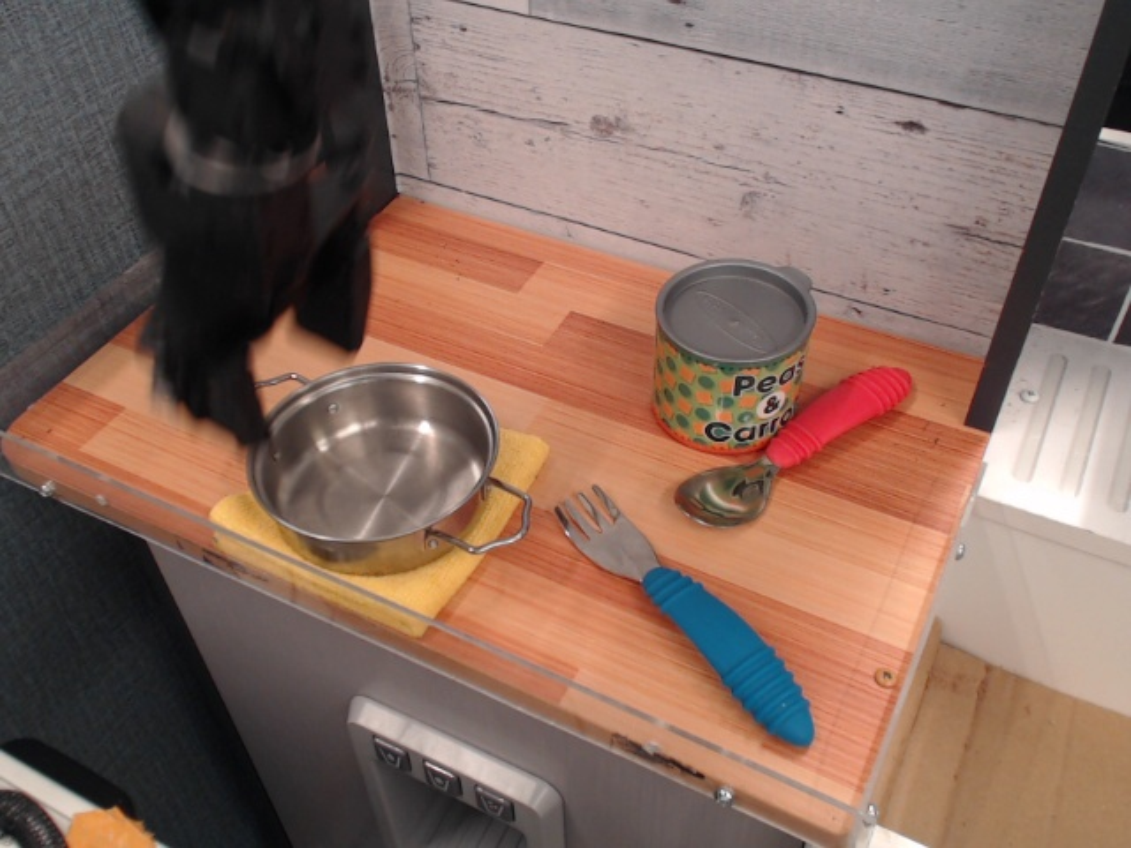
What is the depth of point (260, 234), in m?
0.307
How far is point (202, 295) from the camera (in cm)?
31.6
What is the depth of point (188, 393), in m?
0.322
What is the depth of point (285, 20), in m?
0.254
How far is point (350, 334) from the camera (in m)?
0.387
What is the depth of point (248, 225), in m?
0.303
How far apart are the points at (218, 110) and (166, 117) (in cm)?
2.6
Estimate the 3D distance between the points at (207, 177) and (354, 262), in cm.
7.7
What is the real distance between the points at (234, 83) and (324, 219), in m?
0.074
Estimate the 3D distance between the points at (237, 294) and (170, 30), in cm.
7.8
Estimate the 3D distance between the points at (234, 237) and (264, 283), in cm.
1.7
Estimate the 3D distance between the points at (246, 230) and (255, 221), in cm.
0.4
